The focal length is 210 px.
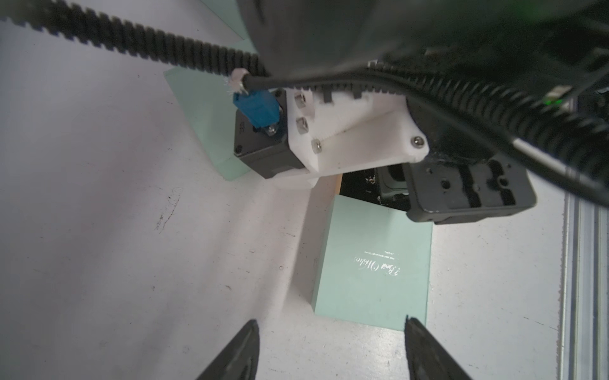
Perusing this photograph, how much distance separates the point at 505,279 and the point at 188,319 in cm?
30.8

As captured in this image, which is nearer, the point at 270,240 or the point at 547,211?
the point at 270,240

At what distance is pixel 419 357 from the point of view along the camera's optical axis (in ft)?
0.244

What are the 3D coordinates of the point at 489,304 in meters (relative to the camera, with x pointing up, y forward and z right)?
(-0.103, 0.215, 0.178)

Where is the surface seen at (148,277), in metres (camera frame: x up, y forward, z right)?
(-0.063, 0.173, -0.135)

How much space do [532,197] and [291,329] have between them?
7.16 inches

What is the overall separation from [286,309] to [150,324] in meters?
0.107

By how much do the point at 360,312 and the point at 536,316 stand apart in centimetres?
20.7

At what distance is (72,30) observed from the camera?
0.061m

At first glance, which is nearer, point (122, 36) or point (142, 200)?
point (122, 36)

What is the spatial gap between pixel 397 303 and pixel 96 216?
0.256 metres

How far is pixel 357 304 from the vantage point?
0.164m

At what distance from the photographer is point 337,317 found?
0.160m

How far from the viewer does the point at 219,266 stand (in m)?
0.183

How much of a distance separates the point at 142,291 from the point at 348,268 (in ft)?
0.546

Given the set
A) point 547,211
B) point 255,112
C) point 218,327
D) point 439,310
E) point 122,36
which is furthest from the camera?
point 547,211

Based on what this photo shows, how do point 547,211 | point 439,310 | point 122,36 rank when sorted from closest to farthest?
point 122,36
point 439,310
point 547,211

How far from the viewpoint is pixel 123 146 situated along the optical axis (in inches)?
7.50

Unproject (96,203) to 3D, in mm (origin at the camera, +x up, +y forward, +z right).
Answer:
(-6, 178, -183)

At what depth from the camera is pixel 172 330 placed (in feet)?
0.554

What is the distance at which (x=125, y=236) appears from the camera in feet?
0.580

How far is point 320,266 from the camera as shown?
172 millimetres

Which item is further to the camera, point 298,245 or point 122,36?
point 298,245
